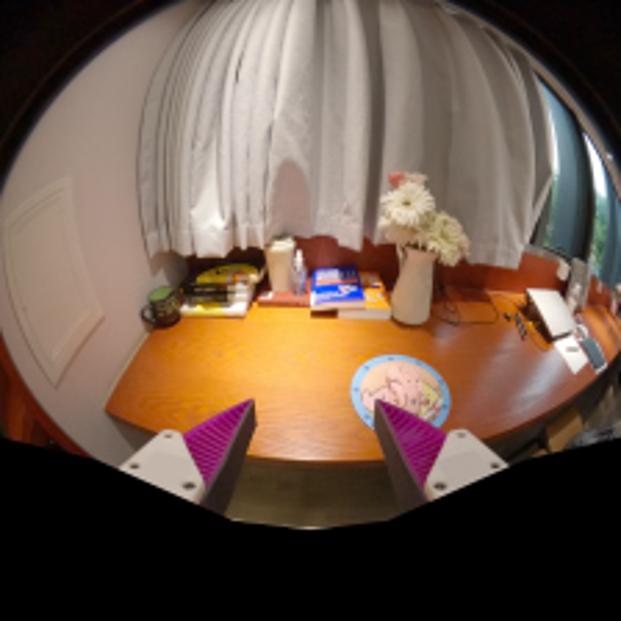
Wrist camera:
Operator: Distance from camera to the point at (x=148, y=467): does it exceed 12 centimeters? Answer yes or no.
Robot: No
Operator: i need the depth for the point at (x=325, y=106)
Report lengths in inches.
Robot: 19.5 inches
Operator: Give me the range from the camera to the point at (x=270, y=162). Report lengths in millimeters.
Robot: 486 millimeters
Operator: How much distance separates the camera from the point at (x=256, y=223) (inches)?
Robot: 22.1 inches
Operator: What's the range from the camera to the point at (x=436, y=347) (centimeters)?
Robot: 55.6 centimeters
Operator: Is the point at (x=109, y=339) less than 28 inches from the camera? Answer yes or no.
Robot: Yes
